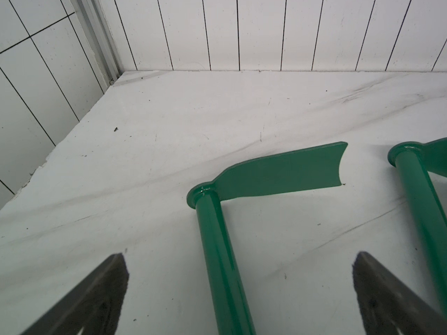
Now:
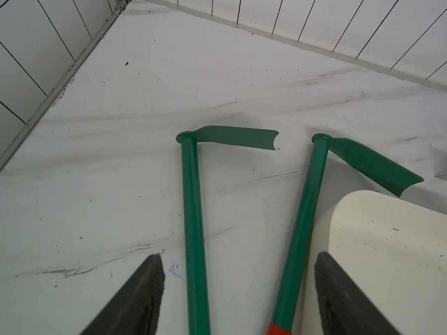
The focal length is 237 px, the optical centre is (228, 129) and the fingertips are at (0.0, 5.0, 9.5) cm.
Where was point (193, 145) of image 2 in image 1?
[215, 204]
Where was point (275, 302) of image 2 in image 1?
out of view
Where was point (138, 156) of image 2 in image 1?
[131, 244]
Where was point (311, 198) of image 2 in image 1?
[443, 241]
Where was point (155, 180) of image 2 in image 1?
[162, 281]
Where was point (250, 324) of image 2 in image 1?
out of view
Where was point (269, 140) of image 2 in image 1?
[333, 162]
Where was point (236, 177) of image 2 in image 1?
[295, 245]
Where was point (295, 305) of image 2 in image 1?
out of view
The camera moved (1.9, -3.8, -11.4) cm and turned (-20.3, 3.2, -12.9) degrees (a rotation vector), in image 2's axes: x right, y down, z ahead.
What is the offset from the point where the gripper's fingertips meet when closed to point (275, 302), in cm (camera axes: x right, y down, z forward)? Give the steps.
In image 1: out of view, so can't triangulate
Depth by eye ≈ 25.6 cm
Right of the camera ≈ 5.1 cm
Down from the camera ≈ 17.7 cm
From the fingertips = (right, down, depth) - fingertips = (5.1, 17.7, 25.6) - (0.0, 5.0, 9.5) = (5.1, 12.7, 16.1) cm
Between the fingers? no
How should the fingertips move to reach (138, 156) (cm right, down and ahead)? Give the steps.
In image 1: (131, 244)
Lens distortion: small
Corrected for the turn = (131, 244) rotated by (20.3, -3.2, 12.9) degrees = (111, 131)
Shift in x = 111 - 138 = -27 px
Pixels from centre = 111 - 228 = -117 px
Depth = (focal length × move right - pixels from centre × move ahead) / shift = (237 × 1.9 - (-117) × (-11.4)) / (-27) = (450.3 - 1333.8) / (-27) = -883.5 / (-27) = 32.7 cm
Right of the camera ≈ -12.4 cm
Down from the camera ≈ 3.5 cm
From the fingertips = (right, down, depth) - fingertips = (-12.4, 3.5, 32.7) - (0.0, 5.0, 9.5) = (-12.4, -1.5, 23.2) cm
Between the fingers? no
